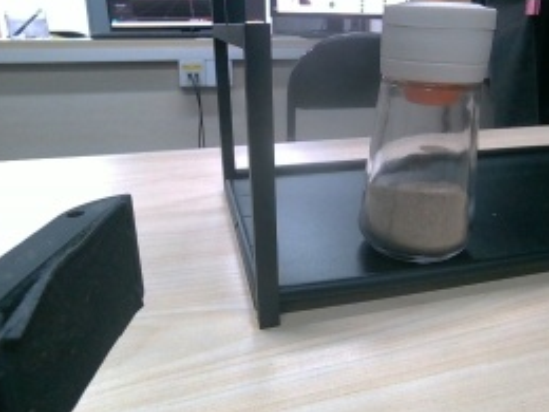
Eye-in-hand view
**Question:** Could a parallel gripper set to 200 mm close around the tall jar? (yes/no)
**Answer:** Yes

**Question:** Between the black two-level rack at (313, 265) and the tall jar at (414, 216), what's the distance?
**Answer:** Roughly 77 mm

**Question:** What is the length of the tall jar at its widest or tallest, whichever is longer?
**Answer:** Roughly 168 mm

